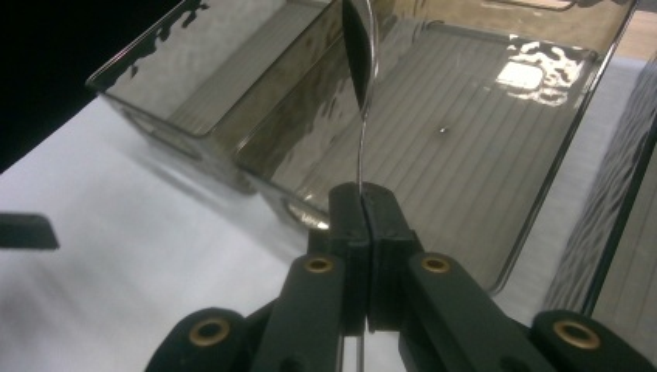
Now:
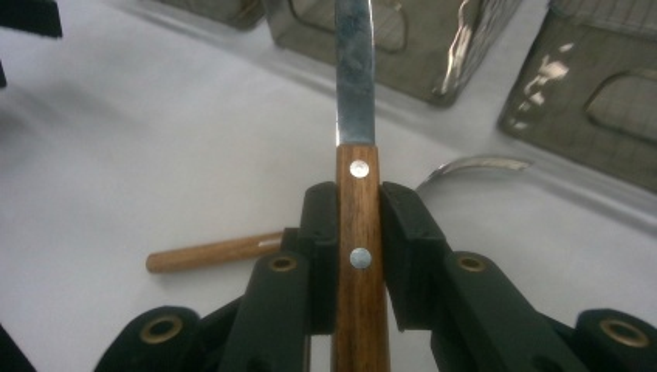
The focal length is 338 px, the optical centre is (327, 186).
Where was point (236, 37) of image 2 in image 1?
[239, 203]
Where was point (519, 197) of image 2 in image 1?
out of view
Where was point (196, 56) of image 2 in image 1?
[201, 228]
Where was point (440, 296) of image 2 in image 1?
on the gripper
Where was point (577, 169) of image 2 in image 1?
out of view
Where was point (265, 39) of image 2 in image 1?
[267, 211]
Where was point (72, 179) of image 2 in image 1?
out of view
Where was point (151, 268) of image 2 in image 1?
out of view
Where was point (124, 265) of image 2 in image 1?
out of view
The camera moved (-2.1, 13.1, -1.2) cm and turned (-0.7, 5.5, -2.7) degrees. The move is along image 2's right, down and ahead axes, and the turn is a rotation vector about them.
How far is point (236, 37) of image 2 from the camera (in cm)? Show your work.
In image 1: (239, 203)
Lens distortion: small
With the camera's turn undone = (239, 203) rotated by (0.7, -5.5, 2.7) degrees = (203, 194)
Disparity in y = 194 - 37 = 157 px
Pixels from centre = 194 - 186 = 8 px
Depth = (focal length · move down - pixels from centre · move ahead) / disparity = (338 · 13.1 - 8 · (-1.2)) / 157 = (4427.8 - (-9.6)) / 157 = 4437.4 / 157 = 28.3 cm
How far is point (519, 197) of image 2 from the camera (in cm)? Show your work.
In image 1: out of view, so can't triangulate
Depth by eye ≈ 18.0 cm
